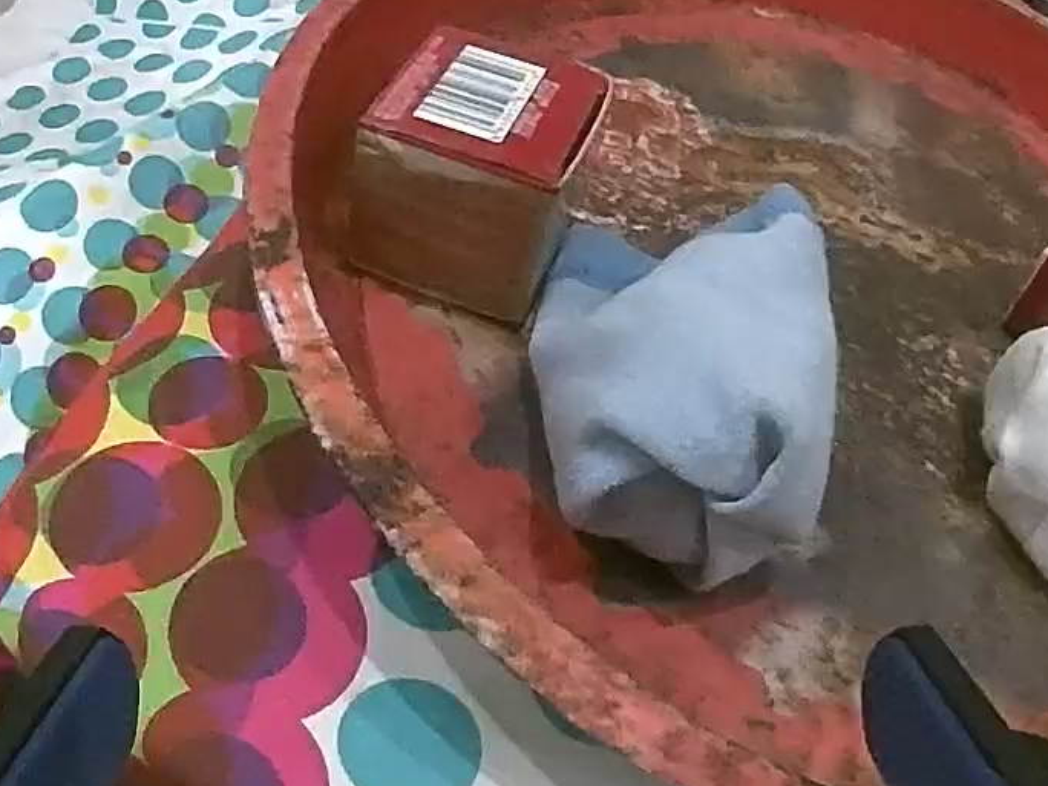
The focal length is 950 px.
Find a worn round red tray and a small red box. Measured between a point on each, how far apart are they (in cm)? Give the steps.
Worn round red tray: pixel (950, 137), depth ≈ 30.2 cm
Small red box: pixel (466, 150), depth ≈ 18.3 cm
Offset across the image ≈ 17.2 cm
Depth offset = 30.2 − 18.3 = 11.9 cm
Distance = √(offset across the image² + depth offset²) = √(17.2² + 11.9²) = 20.9 cm
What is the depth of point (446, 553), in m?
0.13
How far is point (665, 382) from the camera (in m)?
0.15
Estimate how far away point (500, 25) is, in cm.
29.1
